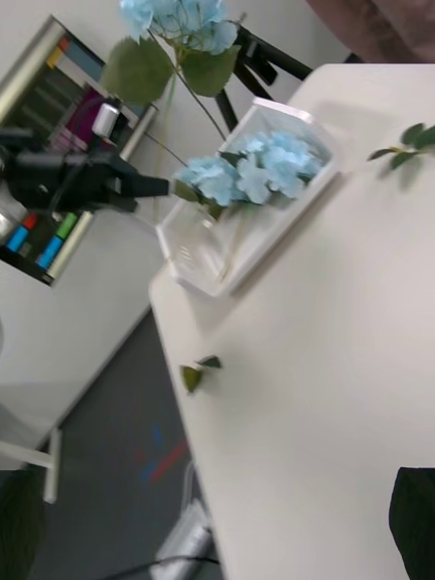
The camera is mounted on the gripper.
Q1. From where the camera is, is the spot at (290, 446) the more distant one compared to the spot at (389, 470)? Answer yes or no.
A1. Yes.

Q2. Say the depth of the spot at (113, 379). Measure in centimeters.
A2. 271 cm.

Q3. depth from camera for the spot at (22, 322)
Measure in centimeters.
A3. 244 cm.

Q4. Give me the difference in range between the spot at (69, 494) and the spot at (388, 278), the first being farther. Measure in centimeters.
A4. 189 cm.

